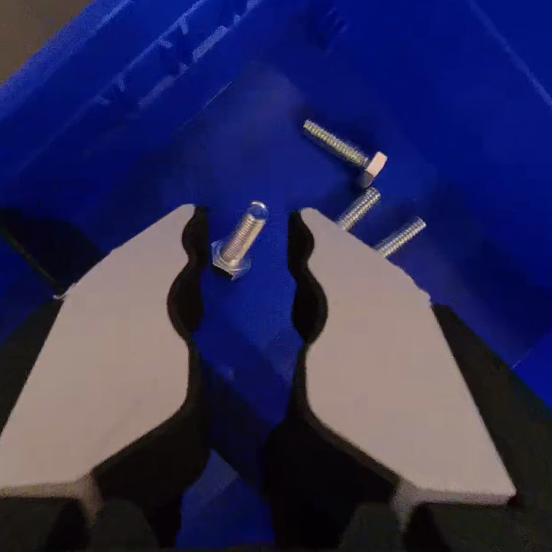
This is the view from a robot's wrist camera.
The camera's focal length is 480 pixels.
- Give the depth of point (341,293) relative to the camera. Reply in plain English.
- 97 mm, roughly.
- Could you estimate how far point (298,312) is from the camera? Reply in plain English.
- Estimated at 108 mm.
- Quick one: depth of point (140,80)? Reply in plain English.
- Roughly 136 mm.
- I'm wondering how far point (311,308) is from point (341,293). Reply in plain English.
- Just about 7 mm.
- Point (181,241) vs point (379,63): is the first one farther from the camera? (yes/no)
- No
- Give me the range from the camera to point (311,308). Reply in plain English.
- The camera is 99 mm from point (311,308).
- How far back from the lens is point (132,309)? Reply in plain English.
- Roughly 89 mm from the viewpoint.
